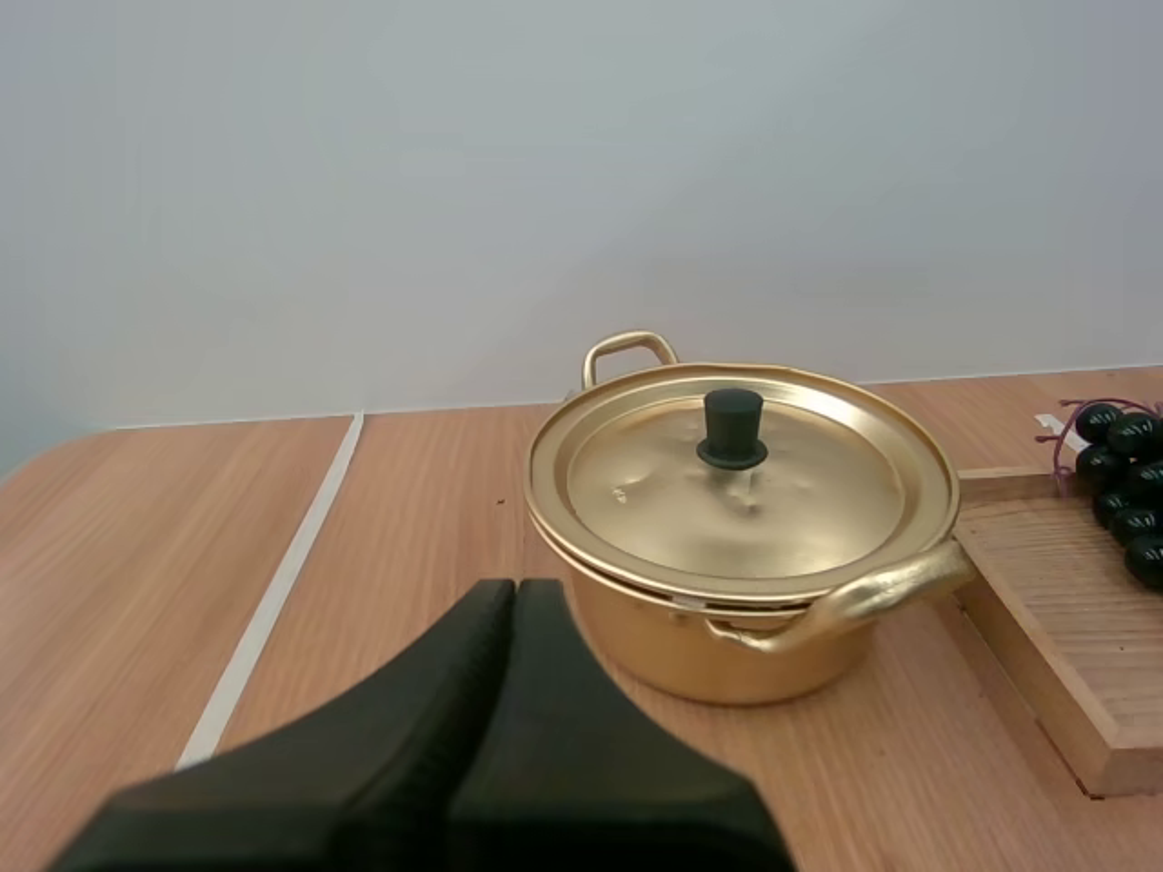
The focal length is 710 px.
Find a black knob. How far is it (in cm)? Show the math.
Pixel: (735, 427)
Edge pixels: (732, 387), (732, 469)
Apparent size = 469 − 387 = 82 px
Real size ≈ 3.3 cm
Distance = focal length × real size ÷ apparent size = 710 × 3.3 ÷ 82 = 28.6 cm
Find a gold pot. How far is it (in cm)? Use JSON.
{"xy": [727, 638], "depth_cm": 22.9}
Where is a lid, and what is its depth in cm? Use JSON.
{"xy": [816, 491], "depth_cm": 26.5}
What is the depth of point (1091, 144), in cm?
42.0
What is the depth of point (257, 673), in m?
0.298
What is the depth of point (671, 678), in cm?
26.6
